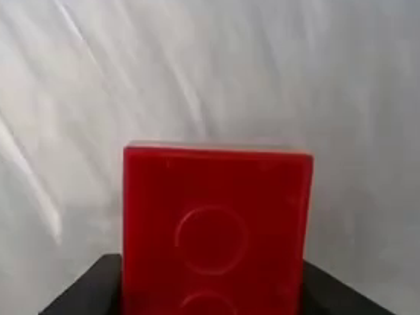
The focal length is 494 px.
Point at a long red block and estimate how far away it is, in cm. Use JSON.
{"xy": [212, 305], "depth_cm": 8.4}
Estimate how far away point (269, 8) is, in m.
0.13
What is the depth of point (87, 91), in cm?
14.0
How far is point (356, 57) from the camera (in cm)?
12.9
